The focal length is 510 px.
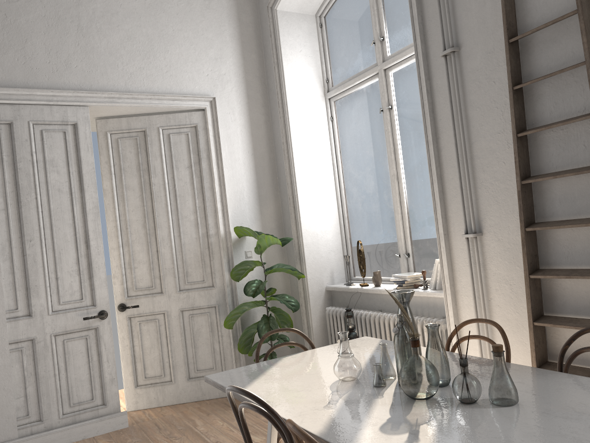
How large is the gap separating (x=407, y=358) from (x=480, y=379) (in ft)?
1.05

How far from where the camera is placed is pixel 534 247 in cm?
281

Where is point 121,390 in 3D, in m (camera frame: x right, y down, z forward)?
(-1.91, 1.82, 5.63)

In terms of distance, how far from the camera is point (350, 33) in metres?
4.91

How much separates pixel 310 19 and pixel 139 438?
4.25 metres

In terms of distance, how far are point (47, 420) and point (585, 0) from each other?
4643 millimetres

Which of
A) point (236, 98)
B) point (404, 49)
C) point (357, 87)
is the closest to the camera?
point (404, 49)

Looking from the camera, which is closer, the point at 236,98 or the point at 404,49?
the point at 404,49

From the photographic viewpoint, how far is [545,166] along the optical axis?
9.03 feet

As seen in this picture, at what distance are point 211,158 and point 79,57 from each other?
144 centimetres

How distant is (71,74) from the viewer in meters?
4.43

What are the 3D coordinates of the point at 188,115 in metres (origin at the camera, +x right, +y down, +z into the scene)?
(-1.04, -1.08, 5.01)

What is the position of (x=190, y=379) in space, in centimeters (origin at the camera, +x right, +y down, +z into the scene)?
(-101, 148, 493)

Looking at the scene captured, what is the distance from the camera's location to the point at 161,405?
488cm

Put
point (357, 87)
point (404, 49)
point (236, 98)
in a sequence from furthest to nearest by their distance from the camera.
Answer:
1. point (236, 98)
2. point (357, 87)
3. point (404, 49)

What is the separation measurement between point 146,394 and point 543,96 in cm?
417

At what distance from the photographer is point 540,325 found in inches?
108

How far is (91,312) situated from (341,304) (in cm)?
229

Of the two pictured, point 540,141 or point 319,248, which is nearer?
point 540,141

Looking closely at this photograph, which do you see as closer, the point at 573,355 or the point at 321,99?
the point at 573,355

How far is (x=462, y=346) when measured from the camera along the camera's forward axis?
11.1ft

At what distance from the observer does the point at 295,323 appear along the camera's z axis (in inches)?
209

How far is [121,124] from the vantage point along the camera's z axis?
4.92 meters
